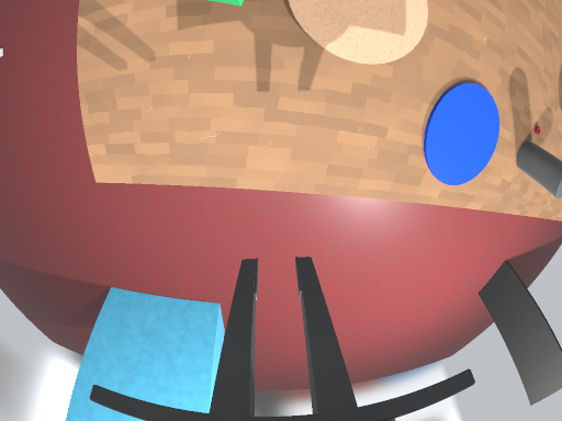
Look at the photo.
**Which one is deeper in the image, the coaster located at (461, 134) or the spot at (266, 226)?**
The spot at (266, 226) is further away.

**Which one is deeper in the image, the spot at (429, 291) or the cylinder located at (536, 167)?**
The spot at (429, 291) is further away.

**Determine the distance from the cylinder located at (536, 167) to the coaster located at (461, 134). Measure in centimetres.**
It's about 12.1 centimetres.

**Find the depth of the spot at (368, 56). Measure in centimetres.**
The spot at (368, 56) sits about 12.4 centimetres away.

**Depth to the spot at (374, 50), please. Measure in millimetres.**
About 122 millimetres from the camera.

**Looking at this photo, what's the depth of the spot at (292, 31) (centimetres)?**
Roughly 11.8 centimetres.

